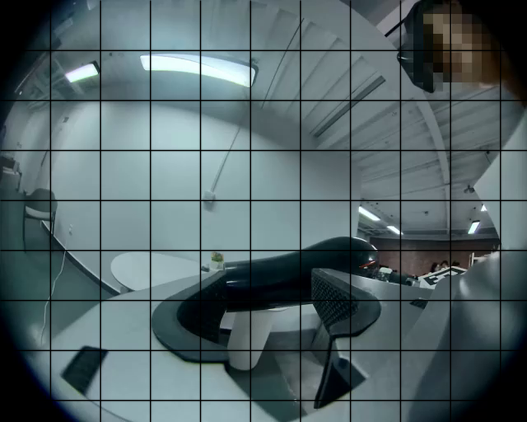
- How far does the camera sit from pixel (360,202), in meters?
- 2.40 m.
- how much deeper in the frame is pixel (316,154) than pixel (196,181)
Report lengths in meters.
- 0.40 m.
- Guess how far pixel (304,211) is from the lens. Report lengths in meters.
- 1.33 m.
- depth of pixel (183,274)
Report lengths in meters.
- 0.64 m.
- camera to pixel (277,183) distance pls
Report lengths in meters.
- 1.25 m.
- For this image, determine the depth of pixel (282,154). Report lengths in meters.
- 1.29 m.
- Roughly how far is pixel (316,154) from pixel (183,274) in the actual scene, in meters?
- 1.79 m.
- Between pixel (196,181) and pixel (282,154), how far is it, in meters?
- 0.93 m.
